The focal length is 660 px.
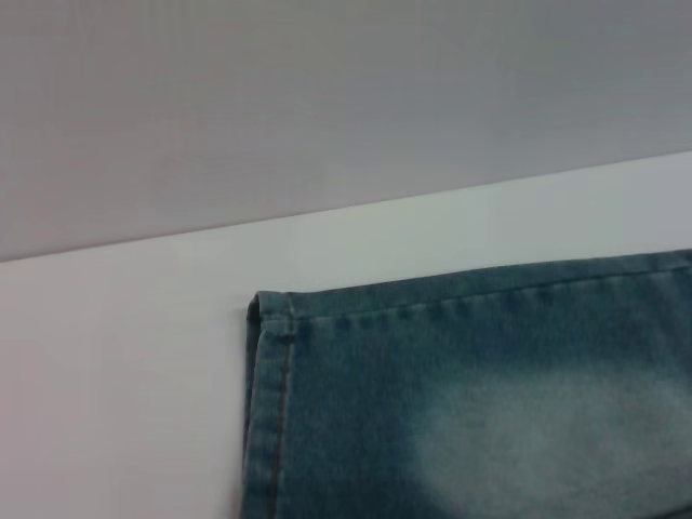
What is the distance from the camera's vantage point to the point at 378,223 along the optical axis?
44.5 centimetres

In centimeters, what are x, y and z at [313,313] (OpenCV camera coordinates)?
(-1.6, 3.0, 39.4)

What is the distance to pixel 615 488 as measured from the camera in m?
0.337

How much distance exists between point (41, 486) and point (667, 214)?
16.52 inches

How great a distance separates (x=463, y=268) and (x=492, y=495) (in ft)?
0.471

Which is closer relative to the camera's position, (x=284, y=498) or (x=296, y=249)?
(x=284, y=498)

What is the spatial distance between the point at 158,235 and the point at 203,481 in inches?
6.41

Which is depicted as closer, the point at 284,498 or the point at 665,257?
the point at 284,498

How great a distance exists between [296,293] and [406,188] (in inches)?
4.13

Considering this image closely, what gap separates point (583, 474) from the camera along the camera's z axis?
0.341 m

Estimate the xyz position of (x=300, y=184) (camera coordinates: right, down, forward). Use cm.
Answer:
(-2.4, -4.9, 40.9)

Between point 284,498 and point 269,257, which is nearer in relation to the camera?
point 284,498

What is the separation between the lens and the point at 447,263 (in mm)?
424

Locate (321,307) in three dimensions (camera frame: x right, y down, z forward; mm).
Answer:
(-10, 27, 397)

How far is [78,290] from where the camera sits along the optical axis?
1.311ft

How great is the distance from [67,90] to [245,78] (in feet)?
0.278

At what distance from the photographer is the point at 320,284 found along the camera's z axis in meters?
0.411

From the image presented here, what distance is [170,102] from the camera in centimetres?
33.5

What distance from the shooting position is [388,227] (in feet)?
1.455

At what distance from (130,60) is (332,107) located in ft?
0.356

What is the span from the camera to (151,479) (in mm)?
325
